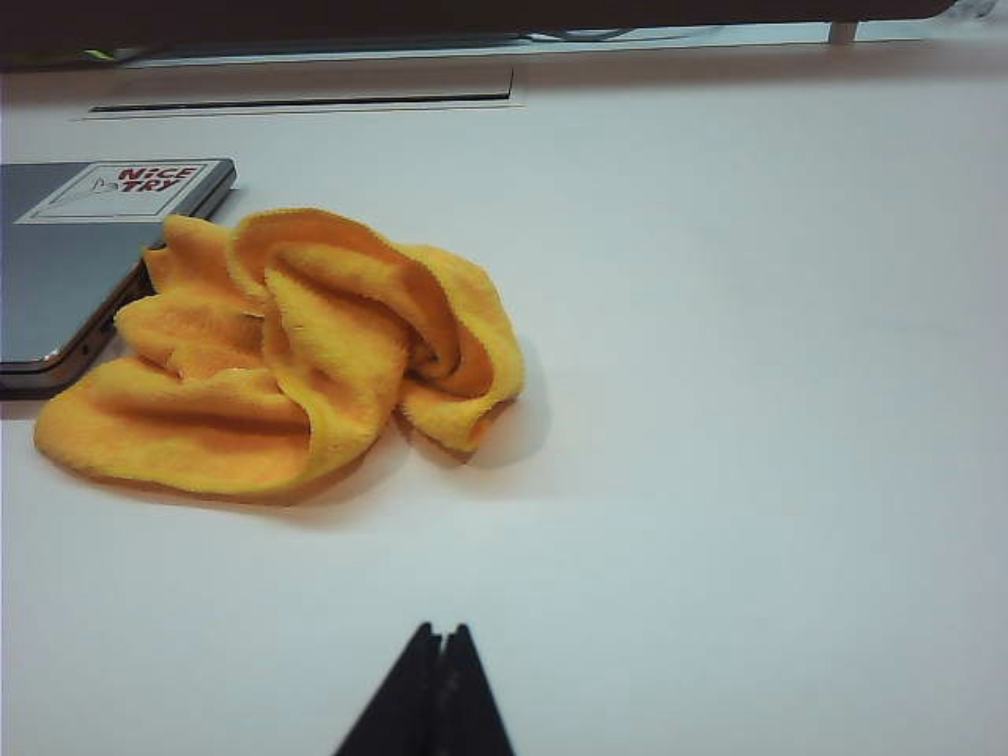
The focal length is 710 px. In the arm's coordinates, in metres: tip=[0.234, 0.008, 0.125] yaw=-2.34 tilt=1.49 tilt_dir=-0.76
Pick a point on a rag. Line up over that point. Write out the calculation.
Rag: pixel (292, 355)
Where the gripper would land: below the picture
Offset right in the picture ≈ -0.088 m
Offset up in the picture ≈ 0.182 m
Picture right, in the arm's axes = (cos(yaw), sin(yaw)) = (cos(-2.34), sin(-2.34)) = (-0.696, -0.718)
Picture up, in the arm's axes = (-sin(yaw), cos(yaw)) = (0.718, -0.696)
Move = offset right * picture right + offset up * picture up = -0.088 * (-0.696, -0.718) + 0.182 * (0.718, -0.696) = (0.192, -0.063) m
Target = tip + move = (0.234, 0.008) + (0.192, -0.063) = (0.426, -0.055) m
Length of the move = sqrt(0.192^2 + (-0.063)^2) = 0.202 m
Lined up before the move (within 0.02 m)? 0.202 >= 0.02, so no
